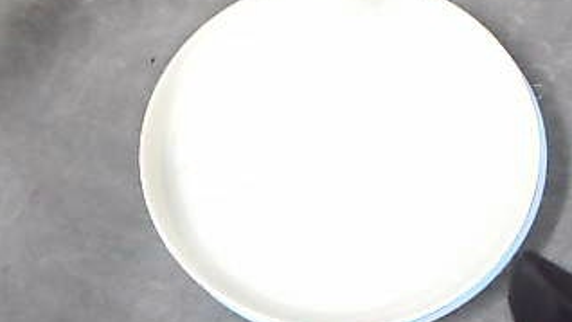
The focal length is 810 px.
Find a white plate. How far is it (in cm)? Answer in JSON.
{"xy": [344, 155], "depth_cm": 43.7}
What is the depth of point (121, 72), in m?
0.512
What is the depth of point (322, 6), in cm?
47.5
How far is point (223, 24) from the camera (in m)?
0.484
